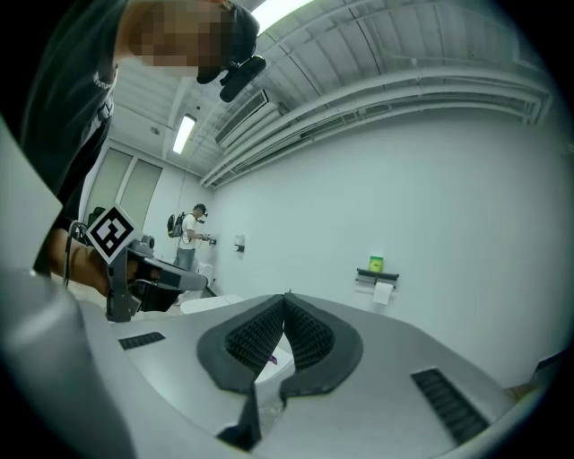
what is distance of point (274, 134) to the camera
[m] 1.639 meters.
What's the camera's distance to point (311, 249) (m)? 1.277 meters.
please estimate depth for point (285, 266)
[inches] 56.2 inches.
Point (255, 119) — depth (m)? 1.487 meters.
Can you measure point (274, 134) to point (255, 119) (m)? 0.329 meters.
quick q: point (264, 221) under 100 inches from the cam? Yes.
